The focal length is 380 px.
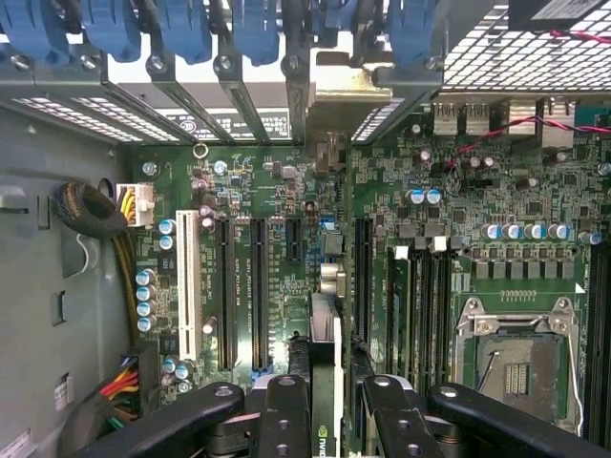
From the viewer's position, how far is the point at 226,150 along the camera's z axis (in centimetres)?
22.0

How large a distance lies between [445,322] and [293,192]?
0.394ft

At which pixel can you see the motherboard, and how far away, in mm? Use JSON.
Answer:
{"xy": [286, 190], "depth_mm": 222}

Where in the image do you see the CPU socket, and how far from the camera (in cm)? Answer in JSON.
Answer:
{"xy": [520, 367], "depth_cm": 22.8}

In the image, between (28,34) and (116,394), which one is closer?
(28,34)

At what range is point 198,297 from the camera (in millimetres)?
220

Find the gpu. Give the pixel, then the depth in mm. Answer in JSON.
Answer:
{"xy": [324, 348], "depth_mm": 139}

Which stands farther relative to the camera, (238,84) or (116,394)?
(116,394)

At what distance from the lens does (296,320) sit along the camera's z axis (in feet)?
0.743

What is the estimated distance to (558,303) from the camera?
22.6 cm

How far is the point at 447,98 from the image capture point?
193 mm

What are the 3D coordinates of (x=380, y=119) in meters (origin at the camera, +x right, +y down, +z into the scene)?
(0.032, -0.048, 0.158)

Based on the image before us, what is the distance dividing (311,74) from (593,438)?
0.903 feet

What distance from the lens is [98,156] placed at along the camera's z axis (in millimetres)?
197

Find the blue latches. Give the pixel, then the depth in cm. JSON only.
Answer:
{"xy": [181, 29], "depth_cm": 9.7}

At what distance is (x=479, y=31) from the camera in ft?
0.400

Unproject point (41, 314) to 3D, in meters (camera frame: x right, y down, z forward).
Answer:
(-0.110, 0.034, 0.155)

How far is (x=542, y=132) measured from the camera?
7.56 inches

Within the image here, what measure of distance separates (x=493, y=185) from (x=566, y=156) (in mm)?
48

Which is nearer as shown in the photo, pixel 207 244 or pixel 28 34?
pixel 28 34

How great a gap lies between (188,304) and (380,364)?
119 mm
